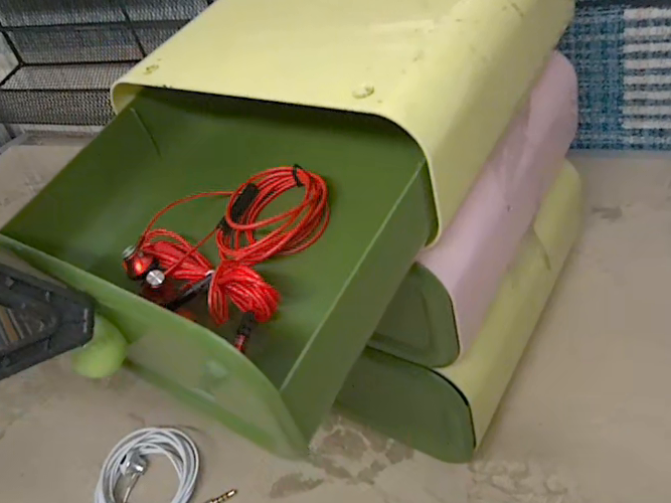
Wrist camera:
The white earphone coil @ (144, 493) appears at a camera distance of 45.3 centimeters.
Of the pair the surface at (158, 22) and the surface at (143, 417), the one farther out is the surface at (158, 22).
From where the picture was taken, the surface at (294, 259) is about 34.0 centimeters away.
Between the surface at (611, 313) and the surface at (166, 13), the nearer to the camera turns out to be the surface at (611, 313).
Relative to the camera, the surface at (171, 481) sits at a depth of 45.5 centimeters.
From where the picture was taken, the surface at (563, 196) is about 45.7 centimeters away.
